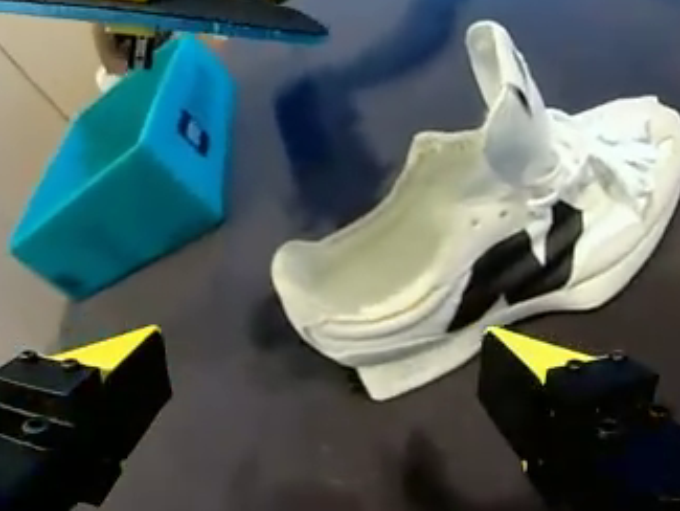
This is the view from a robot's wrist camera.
**Question:** If I'm looking through this camera, how far away is pixel (17,243)?
**Answer:** 0.48 meters

**Question:** Estimate the camera's range to pixel (120,491).
**Answer:** 0.35 meters

**Question:** Find the distance between pixel (53,145) and the camera.
**Answer:** 2.01 meters

